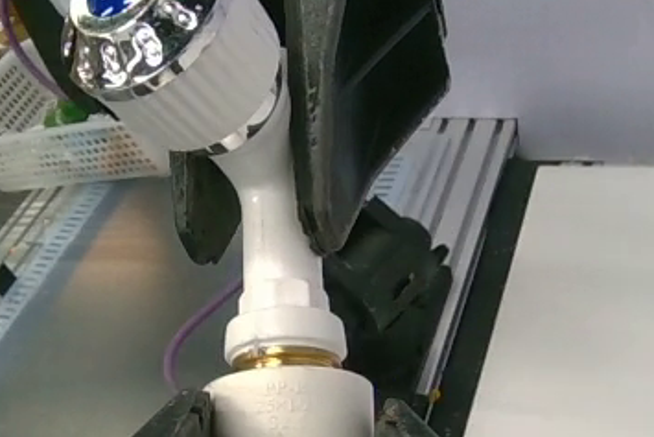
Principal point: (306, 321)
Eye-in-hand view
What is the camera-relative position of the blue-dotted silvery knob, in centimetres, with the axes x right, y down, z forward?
-2.4, -4.9, 12.5
